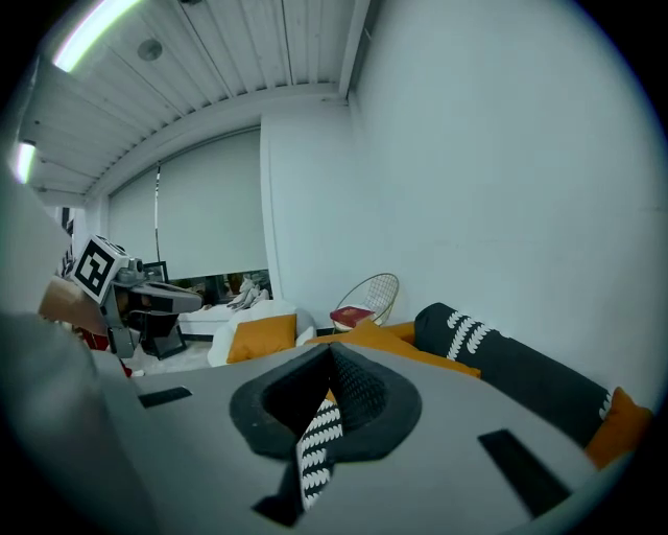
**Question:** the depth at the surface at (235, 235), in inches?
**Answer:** Relative to the camera, the surface at (235, 235) sits at a depth of 60.9 in.

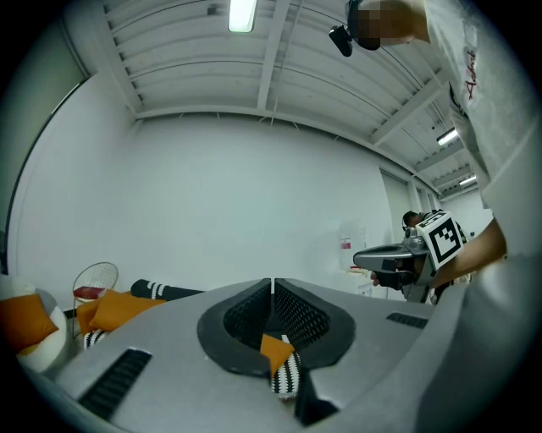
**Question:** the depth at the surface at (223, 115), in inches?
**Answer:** Relative to the camera, the surface at (223, 115) sits at a depth of 58.2 in.

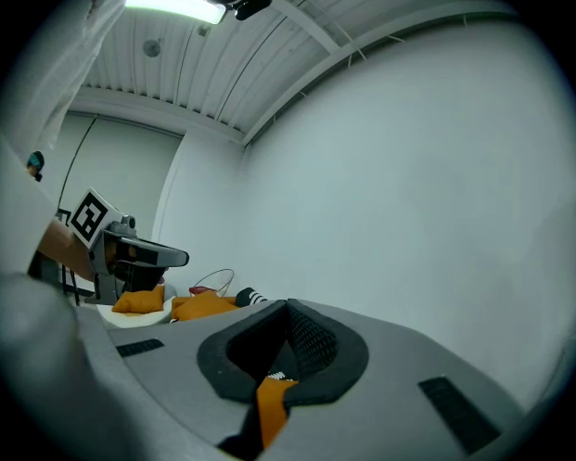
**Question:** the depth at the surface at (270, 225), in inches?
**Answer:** Relative to the camera, the surface at (270, 225) sits at a depth of 46.9 in.

